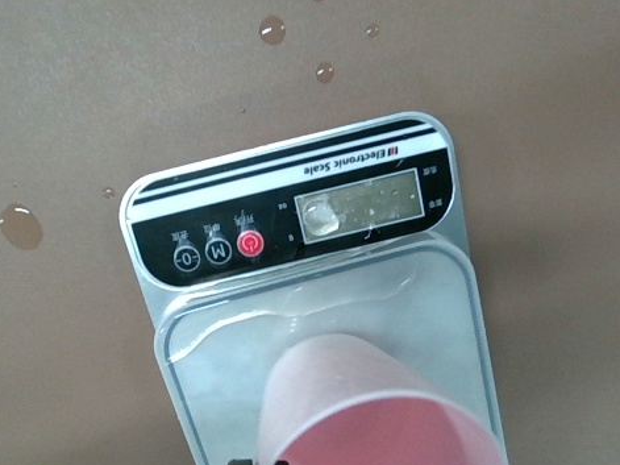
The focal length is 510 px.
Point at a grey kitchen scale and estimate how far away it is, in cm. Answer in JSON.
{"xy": [273, 246], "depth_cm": 22.5}
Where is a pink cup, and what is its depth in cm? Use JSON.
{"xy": [383, 455], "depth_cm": 22.7}
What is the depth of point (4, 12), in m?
0.21
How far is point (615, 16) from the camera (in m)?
0.22
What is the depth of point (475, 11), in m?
0.22
